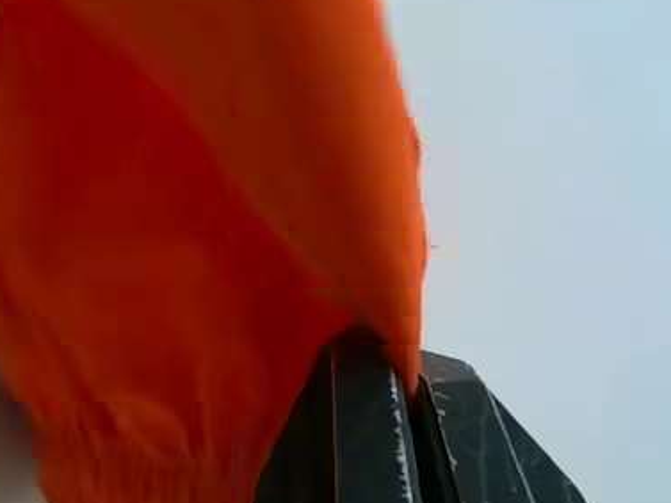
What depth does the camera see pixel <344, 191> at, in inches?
2.8 in.
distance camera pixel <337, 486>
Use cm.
6.1 cm.
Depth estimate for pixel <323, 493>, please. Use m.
0.061 m.
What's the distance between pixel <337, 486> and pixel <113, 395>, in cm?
6.7 cm.
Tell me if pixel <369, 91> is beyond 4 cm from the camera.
Yes.
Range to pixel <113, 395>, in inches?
4.6 in.
